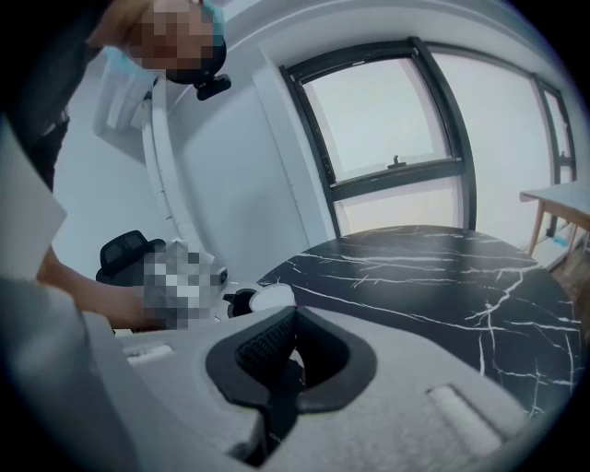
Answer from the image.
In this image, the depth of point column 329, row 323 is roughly 7.7 cm.
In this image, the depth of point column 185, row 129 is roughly 62.4 cm.
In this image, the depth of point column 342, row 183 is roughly 76.7 cm.
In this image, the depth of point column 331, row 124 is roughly 70.3 cm.
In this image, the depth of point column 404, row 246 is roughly 35.7 cm.
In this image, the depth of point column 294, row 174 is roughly 54.9 cm.
